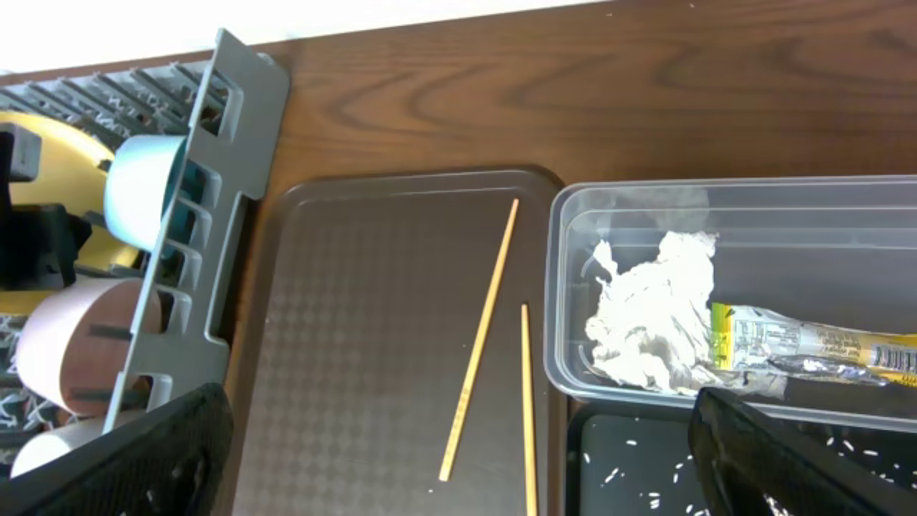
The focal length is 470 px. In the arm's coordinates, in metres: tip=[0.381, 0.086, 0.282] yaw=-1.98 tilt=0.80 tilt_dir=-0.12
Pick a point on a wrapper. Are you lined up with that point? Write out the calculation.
Wrapper: at (817, 344)
Going straight down, the gripper lands at: (559, 419)
Error right in the picture ≈ 0.169 m
Error up in the picture ≈ 0.046 m
Picture right, in the arm's axes = (cos(yaw), sin(yaw)) = (cos(-1.98), sin(-1.98)) = (-0.398, -0.917)
Picture up, in the arm's axes = (-sin(yaw), cos(yaw)) = (0.917, -0.398)
Move = error right × picture right + error up × picture up = 0.169 × (-0.398, -0.917) + 0.046 × (0.917, -0.398) = (-0.025, -0.173) m
New position = tip + move = (0.381, 0.086) + (-0.025, -0.173) = (0.356, -0.087) m
Length of the move = √((-0.025)² + (-0.173)²) = 0.175 m
Lined up (within 0.02 m)? 0.175 ≥ 0.02, so no
